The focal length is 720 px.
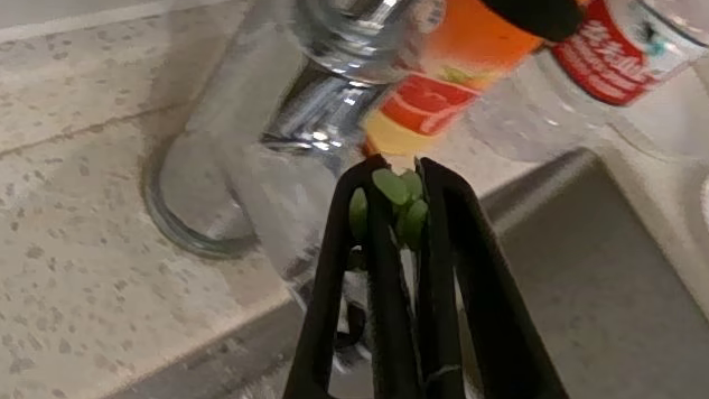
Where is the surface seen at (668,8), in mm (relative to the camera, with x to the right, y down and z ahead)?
(119, -72, 277)

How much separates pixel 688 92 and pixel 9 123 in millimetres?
400

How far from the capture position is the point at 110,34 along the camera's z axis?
244 millimetres

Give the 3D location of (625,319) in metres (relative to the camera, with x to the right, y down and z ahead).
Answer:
(0.169, 0.075, 0.454)

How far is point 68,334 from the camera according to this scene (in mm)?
223

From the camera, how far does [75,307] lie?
0.227m

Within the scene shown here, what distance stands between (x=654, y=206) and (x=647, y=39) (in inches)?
6.20

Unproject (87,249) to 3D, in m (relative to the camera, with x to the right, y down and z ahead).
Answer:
(-0.088, 0.016, 0.236)

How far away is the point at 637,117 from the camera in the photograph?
42.7cm

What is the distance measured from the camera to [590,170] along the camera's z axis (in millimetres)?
437

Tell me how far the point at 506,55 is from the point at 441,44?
2.4 centimetres

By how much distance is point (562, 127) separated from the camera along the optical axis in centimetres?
33.8

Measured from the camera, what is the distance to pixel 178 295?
9.70 inches

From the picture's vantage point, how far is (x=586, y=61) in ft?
0.998

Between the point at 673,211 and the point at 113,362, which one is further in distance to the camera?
the point at 673,211

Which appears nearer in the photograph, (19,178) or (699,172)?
(19,178)

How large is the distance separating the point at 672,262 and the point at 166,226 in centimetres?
30.1

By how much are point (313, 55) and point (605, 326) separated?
0.347 meters

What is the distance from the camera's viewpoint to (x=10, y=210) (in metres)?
0.226

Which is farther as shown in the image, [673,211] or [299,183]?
[673,211]

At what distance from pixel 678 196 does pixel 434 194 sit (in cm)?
34.8
